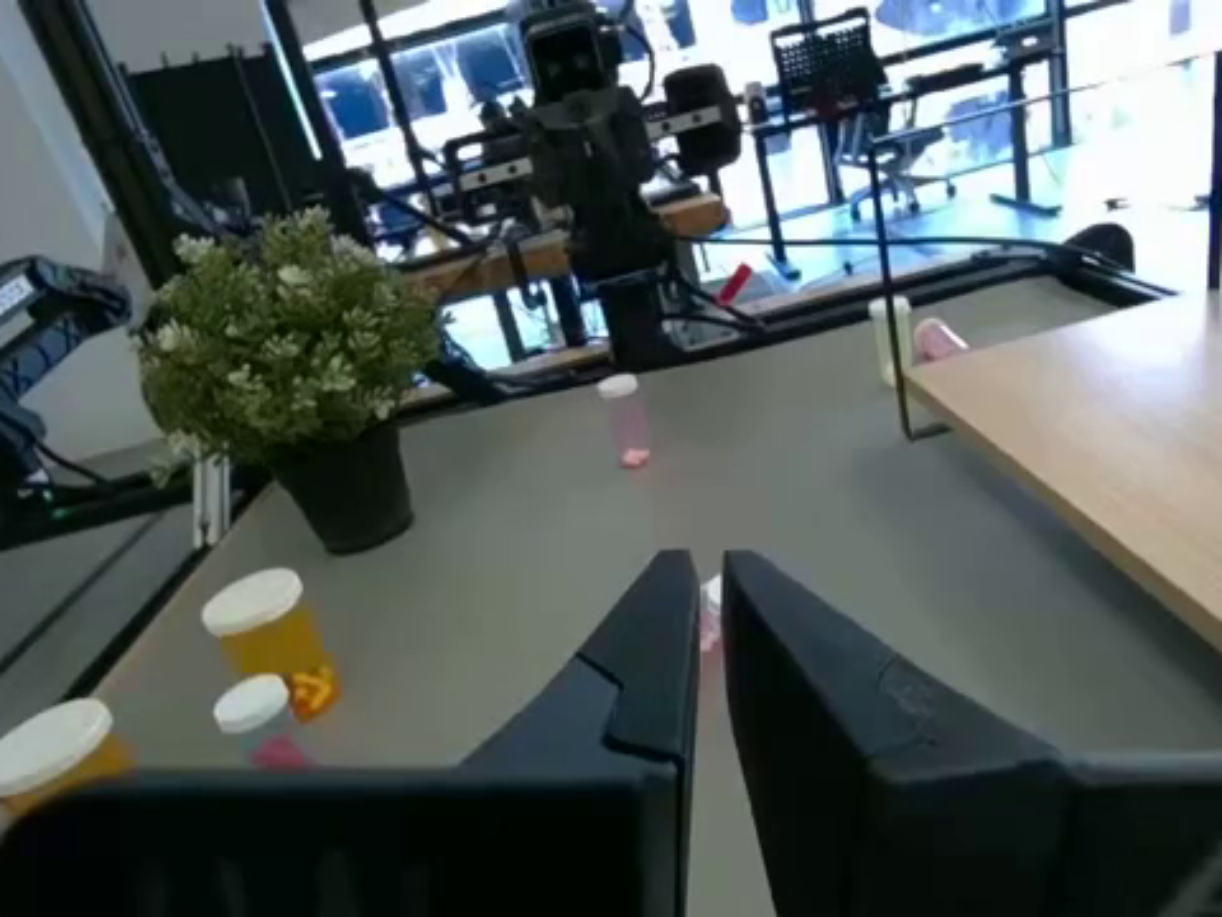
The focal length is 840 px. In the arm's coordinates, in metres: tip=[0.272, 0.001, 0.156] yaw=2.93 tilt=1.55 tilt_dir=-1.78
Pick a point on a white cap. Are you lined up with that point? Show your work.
White cap: pixel (42, 750)
Going straight down, the gripper lands: below the picture
Gap right in the picture ≈ -0.291 m
Gap up in the picture ≈ 0.173 m
Picture right, in the arm's axes = (cos(yaw), sin(yaw)) = (cos(2.93), sin(2.93)) = (-0.978, 0.210)
Picture up, in the arm's axes = (-sin(yaw), cos(yaw)) = (-0.210, -0.978)
Move = gap right · picture right + gap up · picture up = -0.291 · (-0.978, 0.210) + 0.173 · (-0.210, -0.978) = (0.248, -0.230) m
Target = tip + move = (0.272, 0.001) + (0.248, -0.230) = (0.520, -0.229) m
Length of the move = √(0.248² + (-0.230)²) = 0.338 m
Lined up (within 0.02 m)? 0.338 ≥ 0.02, so no
